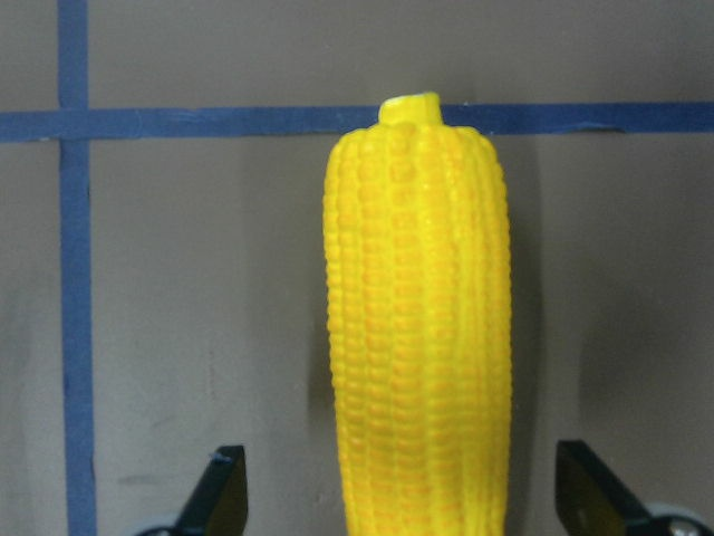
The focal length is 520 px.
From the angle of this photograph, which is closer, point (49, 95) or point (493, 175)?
point (493, 175)

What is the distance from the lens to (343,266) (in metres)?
0.14

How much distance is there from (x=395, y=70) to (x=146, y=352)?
0.12m

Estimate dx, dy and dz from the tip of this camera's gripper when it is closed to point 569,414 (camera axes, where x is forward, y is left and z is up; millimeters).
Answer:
(12, -58, 9)

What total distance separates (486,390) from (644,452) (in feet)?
0.26

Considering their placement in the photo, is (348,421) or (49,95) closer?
(348,421)

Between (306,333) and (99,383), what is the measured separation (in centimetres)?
7.2

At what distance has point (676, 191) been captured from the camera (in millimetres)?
169

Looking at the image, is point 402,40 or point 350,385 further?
point 402,40

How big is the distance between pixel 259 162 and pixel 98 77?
0.06 metres

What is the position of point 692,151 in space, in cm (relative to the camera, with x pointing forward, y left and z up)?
(16.8, -10.8, 3.8)

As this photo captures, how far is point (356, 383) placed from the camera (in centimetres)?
13.6

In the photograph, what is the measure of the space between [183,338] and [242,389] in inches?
1.02

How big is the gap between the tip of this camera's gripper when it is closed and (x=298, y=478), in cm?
3.8

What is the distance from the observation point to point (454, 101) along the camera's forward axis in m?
0.17

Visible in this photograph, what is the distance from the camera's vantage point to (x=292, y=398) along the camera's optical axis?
0.17 meters

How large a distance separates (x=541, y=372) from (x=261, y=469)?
3.89 inches

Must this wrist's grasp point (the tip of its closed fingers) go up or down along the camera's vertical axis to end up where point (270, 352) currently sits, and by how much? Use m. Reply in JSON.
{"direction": "up", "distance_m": 0.030}

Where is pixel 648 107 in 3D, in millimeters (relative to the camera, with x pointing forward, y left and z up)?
(168, -94, 52)

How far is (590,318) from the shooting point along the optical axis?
0.561 feet

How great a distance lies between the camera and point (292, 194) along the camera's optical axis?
17.1 centimetres

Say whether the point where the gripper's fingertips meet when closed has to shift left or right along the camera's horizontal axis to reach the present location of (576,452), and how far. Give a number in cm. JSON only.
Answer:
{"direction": "right", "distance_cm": 4.3}

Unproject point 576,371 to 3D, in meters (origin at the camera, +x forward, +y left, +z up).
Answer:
(0.172, -0.072, -0.034)

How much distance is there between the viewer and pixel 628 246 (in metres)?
0.17

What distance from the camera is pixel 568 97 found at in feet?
0.55
